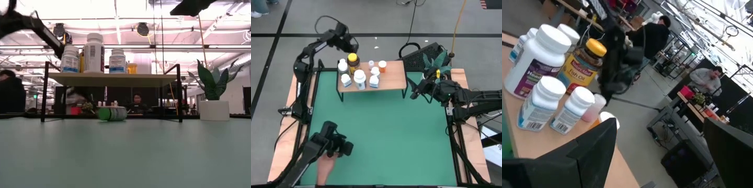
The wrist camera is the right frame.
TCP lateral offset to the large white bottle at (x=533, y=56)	left 18.4 cm
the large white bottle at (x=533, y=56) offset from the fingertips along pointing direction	17.2 cm
